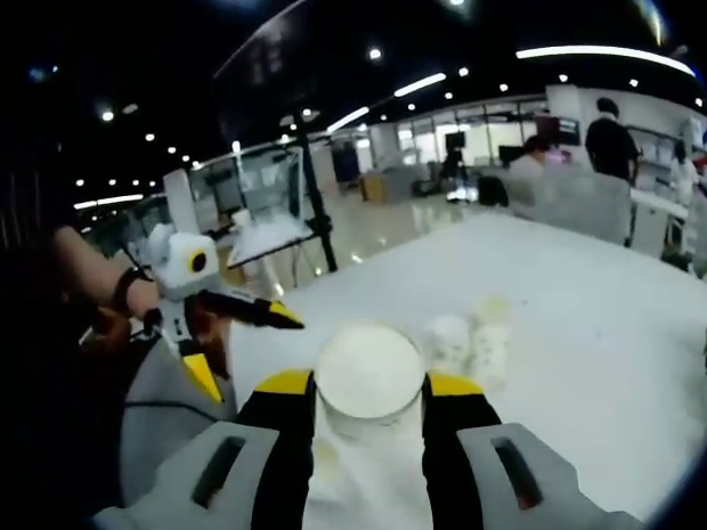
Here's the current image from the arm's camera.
Operator: Tell me if point (x=401, y=141) is beyond 3 m from the camera.
Robot: yes
Operator: What's the z-distance of point (x=474, y=380) from the camera? Measure in m.
Robot: 0.28 m
Operator: Work out how far point (x=537, y=234) is from the camera's viewpoint. Measure in m.
Robot: 0.73 m
Operator: Given point (x=423, y=225) and point (x=349, y=187), return the one closer to the camera.
Robot: point (x=423, y=225)
Operator: Work out which of point (x=363, y=156) and point (x=401, y=386) is closer to the camera.
Robot: point (x=401, y=386)
Operator: Point (x=537, y=234) to point (x=401, y=141), how far? Measure in m.
Robot: 4.92 m
